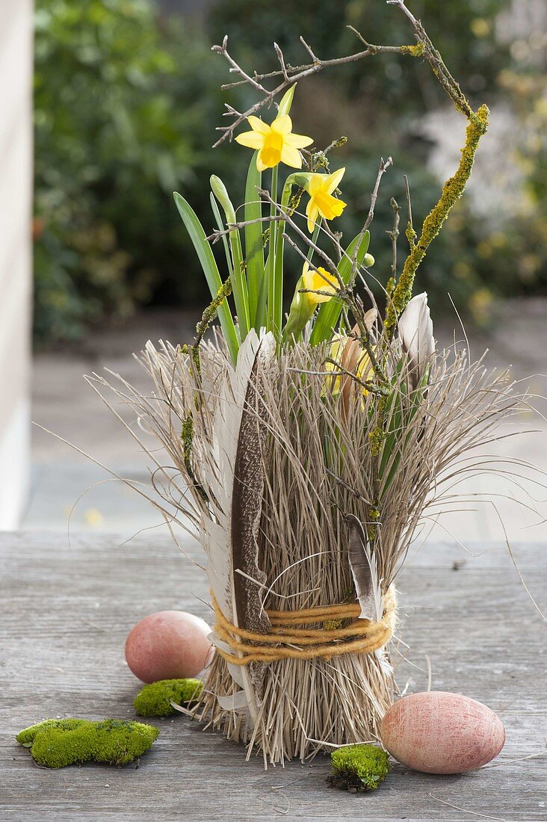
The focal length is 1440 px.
Prompt: Give me the width of the pink speckled egg located at <441, 733>, please.
Response: 1.5 in

Prompt: Ignoring perspective, which is bigger, the twine knot or the brown feather located at <251, 499>?
Response: The brown feather

Prompt: how long the white feather located at <223, 495> is?
Response: 6.9 in

